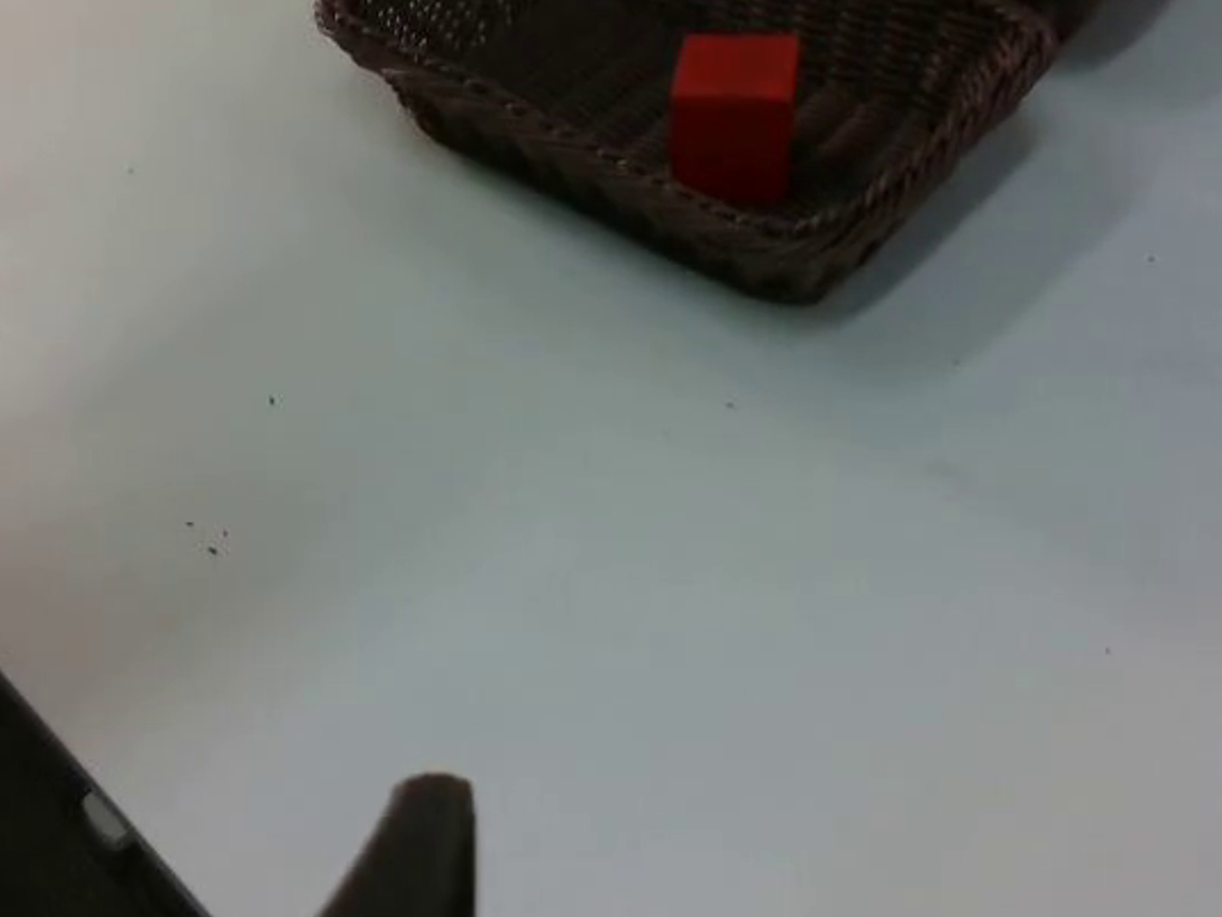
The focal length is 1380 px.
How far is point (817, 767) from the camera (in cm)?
43.2
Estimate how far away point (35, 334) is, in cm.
59.0
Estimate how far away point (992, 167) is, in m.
0.624
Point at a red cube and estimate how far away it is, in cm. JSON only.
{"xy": [735, 85], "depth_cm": 56.5}
